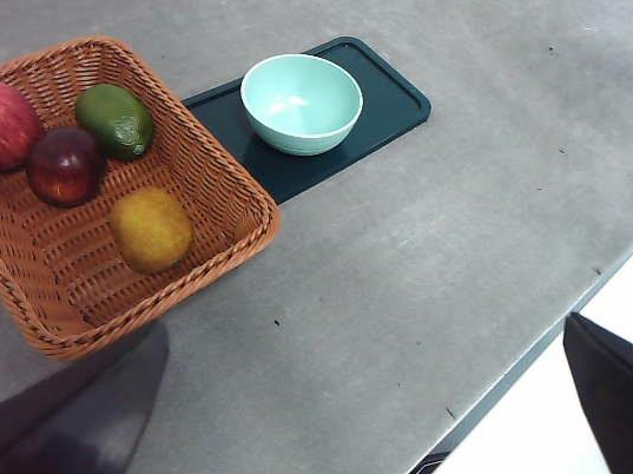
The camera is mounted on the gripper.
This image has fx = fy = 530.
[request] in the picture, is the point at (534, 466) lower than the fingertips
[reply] yes
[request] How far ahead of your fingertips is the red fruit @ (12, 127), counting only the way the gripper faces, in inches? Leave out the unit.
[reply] 13.0
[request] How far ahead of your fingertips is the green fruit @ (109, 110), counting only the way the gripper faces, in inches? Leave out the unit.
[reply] 14.4
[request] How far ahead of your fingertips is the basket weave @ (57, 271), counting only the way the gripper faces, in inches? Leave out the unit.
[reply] 11.0
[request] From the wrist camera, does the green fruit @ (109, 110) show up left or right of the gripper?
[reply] left
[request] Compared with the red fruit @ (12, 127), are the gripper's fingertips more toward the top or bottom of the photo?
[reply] bottom
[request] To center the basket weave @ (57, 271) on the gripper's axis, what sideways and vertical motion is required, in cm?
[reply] left 25.1; down 13.3
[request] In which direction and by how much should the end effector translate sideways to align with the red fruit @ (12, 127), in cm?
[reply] left 29.4
